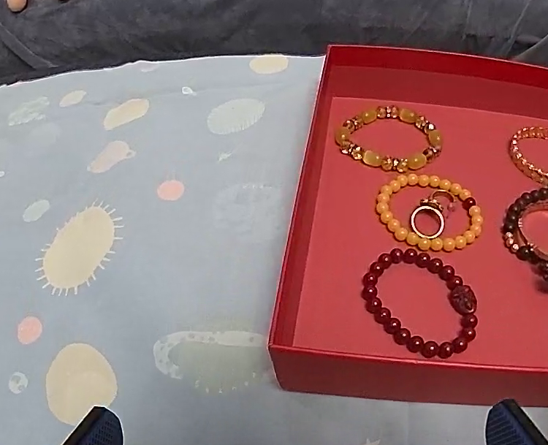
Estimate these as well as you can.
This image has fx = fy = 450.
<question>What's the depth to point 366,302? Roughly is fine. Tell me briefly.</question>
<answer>Close to 227 mm.</answer>
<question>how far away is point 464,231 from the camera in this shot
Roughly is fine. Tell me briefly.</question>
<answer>I'd say 250 mm.</answer>
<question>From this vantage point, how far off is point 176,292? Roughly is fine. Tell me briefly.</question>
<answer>That's 245 mm.</answer>
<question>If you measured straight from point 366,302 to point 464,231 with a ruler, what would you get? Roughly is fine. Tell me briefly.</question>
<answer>It comes to 79 mm.</answer>
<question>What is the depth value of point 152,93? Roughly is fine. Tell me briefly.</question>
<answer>Approximately 382 mm.</answer>
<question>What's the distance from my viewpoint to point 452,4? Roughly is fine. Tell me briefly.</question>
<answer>It's roughly 673 mm from the lens.</answer>
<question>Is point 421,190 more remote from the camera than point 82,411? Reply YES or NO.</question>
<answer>YES</answer>
